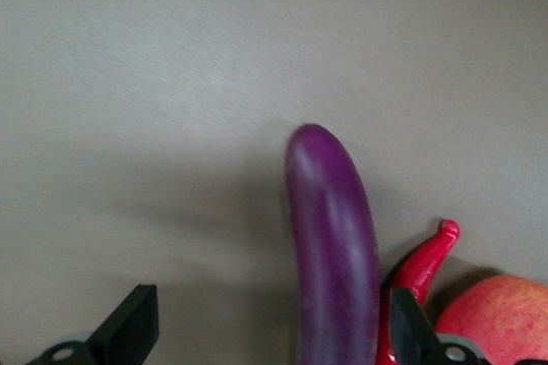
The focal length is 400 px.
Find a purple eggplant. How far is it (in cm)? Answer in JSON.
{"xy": [339, 270], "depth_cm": 18.2}
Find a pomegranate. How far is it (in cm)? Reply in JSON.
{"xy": [516, 318], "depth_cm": 18.3}
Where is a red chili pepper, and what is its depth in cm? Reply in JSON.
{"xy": [417, 272], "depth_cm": 21.2}
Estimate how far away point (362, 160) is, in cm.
21.8
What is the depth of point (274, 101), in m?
0.209
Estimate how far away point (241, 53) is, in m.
0.205
